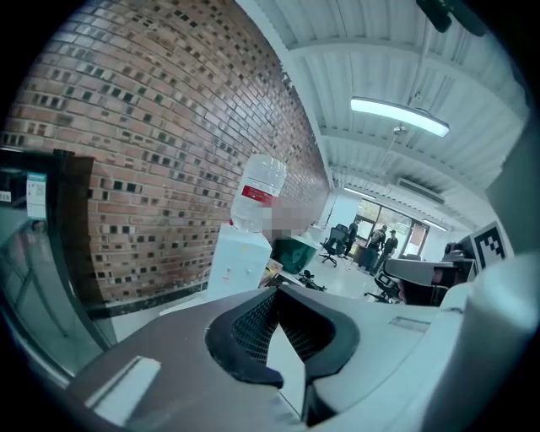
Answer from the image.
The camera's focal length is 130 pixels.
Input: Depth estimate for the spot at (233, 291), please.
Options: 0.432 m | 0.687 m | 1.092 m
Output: 0.687 m
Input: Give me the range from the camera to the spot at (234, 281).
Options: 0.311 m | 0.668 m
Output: 0.668 m
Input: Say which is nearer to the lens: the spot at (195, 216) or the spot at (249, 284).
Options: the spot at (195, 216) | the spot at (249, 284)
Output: the spot at (249, 284)
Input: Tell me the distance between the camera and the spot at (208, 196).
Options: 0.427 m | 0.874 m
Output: 0.874 m
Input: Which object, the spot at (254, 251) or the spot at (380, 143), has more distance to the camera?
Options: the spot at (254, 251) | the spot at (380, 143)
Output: the spot at (380, 143)
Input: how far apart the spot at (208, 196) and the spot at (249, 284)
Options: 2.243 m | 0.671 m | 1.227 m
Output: 0.671 m
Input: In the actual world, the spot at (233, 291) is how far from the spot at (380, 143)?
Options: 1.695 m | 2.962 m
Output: 2.962 m
